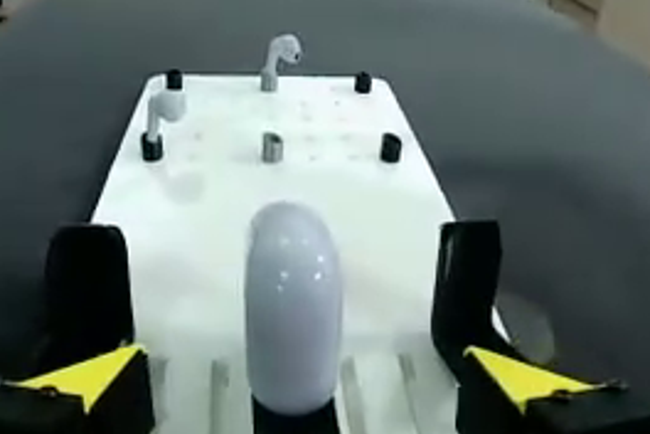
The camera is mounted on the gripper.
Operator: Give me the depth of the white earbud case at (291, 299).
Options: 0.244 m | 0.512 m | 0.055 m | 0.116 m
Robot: 0.116 m
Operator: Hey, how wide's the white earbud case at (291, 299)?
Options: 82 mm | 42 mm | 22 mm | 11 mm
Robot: 22 mm
